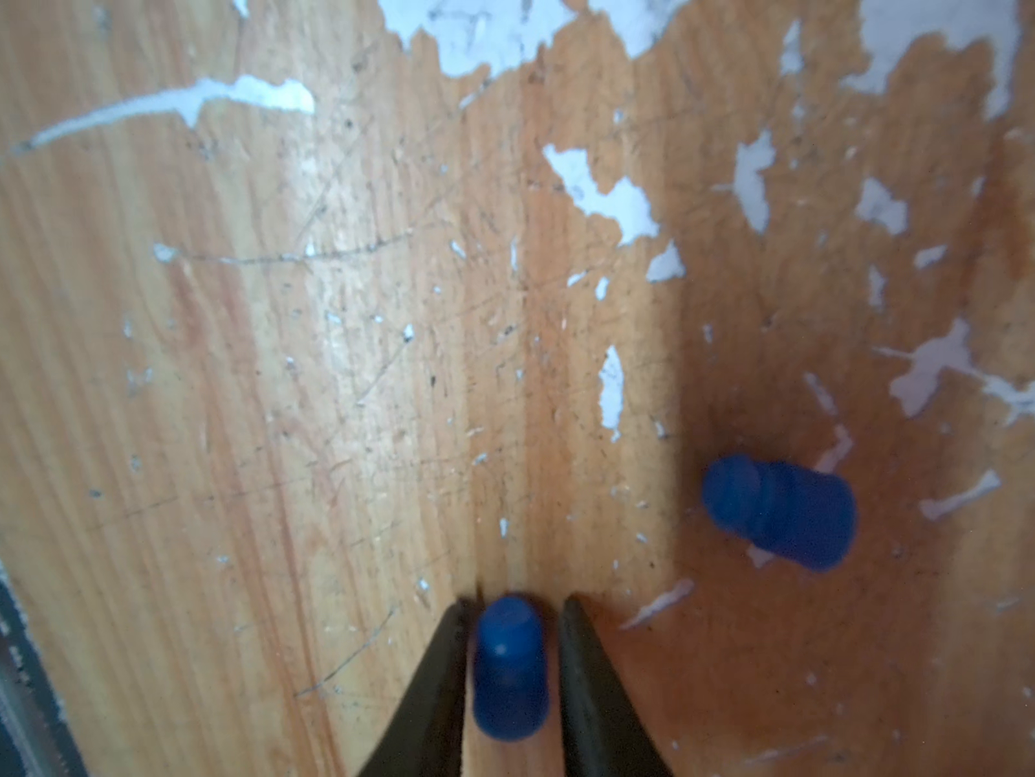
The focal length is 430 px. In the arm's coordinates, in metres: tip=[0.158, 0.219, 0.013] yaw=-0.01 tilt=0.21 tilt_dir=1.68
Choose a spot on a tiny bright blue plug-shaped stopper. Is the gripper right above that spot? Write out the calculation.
Tiny bright blue plug-shaped stopper: pixel (512, 673)
Going straight down, the gripper lands at: (516, 626)
Offset right in the picture ≈ -0.001 m
Offset up in the picture ≈ 0.000 m
Picture right, in the arm's axes = (cos(yaw), sin(yaw)) = (cos(-0.01), sin(-0.01)) = (1.000, -0.010)
Picture up, in the arm's axes = (-sin(yaw), cos(yaw)) = (0.010, 1.000)
Move = offset right * picture right + offset up * picture up = -0.001 * (1.000, -0.010) + 0.000 * (0.010, 1.000) = (-0.001, 0.000) m
Target = tip + move = (0.158, 0.219) + (-0.001, 0.000) = (0.157, 0.219) m
Length of the move = sqrt((-0.001)^2 + 0.000^2) = 0.001 m
Lined up (within 0.02 m)? 0.001 < 0.02, so yes
